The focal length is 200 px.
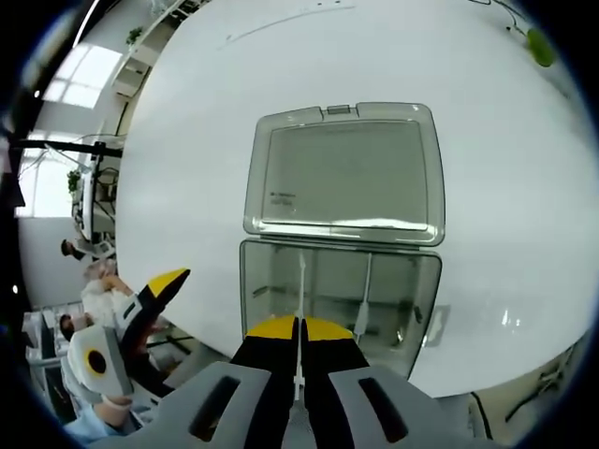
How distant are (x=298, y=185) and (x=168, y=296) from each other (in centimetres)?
16.6

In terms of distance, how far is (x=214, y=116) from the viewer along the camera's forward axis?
24.0 cm

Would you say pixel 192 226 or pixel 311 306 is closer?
pixel 311 306

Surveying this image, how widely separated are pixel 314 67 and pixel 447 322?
0.32 meters

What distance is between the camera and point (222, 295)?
0.24 metres

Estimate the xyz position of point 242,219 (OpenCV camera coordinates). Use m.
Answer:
(-0.066, -0.011, 0.220)

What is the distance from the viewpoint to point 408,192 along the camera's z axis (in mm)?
131

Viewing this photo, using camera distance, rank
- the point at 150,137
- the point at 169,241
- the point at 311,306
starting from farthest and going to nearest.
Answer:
1. the point at 150,137
2. the point at 169,241
3. the point at 311,306

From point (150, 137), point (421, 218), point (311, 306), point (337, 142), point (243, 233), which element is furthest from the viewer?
point (150, 137)

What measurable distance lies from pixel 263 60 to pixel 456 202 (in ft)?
1.00

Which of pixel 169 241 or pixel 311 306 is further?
pixel 169 241

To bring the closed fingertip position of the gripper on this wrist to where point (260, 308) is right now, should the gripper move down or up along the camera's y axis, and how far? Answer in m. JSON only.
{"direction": "down", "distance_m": 0.021}

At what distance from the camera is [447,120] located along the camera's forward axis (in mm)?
131

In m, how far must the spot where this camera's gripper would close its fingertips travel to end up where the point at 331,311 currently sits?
0.07

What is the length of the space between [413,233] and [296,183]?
0.10 meters

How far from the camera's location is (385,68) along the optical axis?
0.15 meters

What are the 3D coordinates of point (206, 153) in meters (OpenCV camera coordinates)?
(-0.133, -0.106, 0.244)

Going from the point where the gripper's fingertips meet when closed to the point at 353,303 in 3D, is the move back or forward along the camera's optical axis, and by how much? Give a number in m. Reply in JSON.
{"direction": "forward", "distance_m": 0.048}

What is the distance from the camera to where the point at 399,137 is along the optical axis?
134mm

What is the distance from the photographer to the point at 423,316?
0.397 ft

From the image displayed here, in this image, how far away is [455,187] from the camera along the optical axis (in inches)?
5.34

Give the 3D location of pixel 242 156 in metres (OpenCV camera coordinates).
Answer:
(-0.068, -0.086, 0.219)

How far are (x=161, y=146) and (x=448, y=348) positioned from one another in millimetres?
550

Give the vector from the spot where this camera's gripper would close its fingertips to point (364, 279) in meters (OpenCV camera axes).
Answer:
(0.054, -0.016, 0.044)

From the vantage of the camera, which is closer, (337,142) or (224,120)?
(337,142)

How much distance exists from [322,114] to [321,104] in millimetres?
43

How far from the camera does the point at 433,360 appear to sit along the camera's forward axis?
0.457 ft
